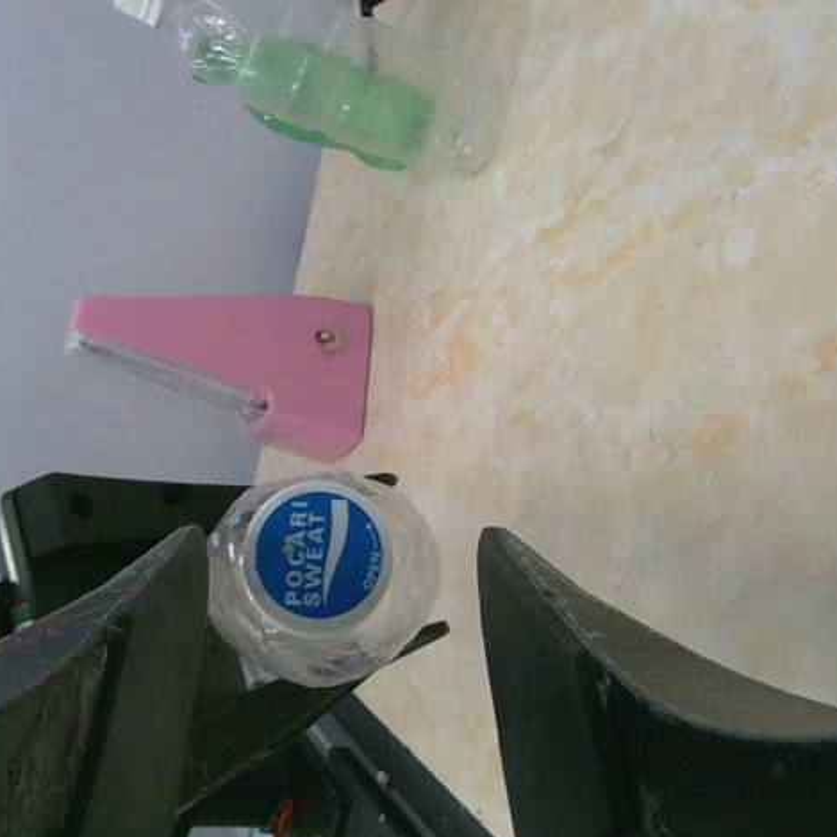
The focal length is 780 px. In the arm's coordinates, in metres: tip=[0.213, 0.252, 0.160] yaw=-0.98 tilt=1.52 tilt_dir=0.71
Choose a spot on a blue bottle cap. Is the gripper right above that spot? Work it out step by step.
Blue bottle cap: at (318, 543)
Where the gripper would land: (343, 539)
Error right in the picture ≈ -0.001 m
Error up in the picture ≈ -0.002 m
Picture right, in the arm's axes = (cos(yaw), sin(yaw)) = (cos(-0.98), sin(-0.98)) = (0.557, -0.830)
Picture up, in the arm's axes = (-sin(yaw), cos(yaw)) = (0.830, 0.557)
Move = error right · picture right + error up · picture up = -0.001 · (0.557, -0.830) + (-0.002) · (0.830, 0.557) = (-0.002, 0.000) m
Target = tip + move = (0.213, 0.252) + (-0.002, 0.000) = (0.211, 0.252) m
Length of the move = √((-0.002)² + 0.000²) = 0.002 m
Lined up (within 0.02 m)? 0.002 < 0.02, so yes
